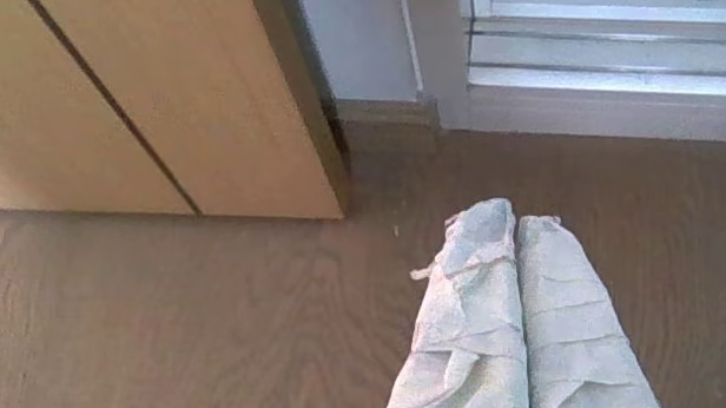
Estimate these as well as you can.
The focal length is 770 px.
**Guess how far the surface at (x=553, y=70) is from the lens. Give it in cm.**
~80.7 cm.

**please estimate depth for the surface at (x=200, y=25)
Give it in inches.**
~22.0 in.

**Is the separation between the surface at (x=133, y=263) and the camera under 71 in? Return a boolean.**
True

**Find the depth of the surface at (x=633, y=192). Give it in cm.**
~79.6 cm.

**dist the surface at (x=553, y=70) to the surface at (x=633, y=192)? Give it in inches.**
~6.1 in.

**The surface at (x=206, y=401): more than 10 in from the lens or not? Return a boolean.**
True

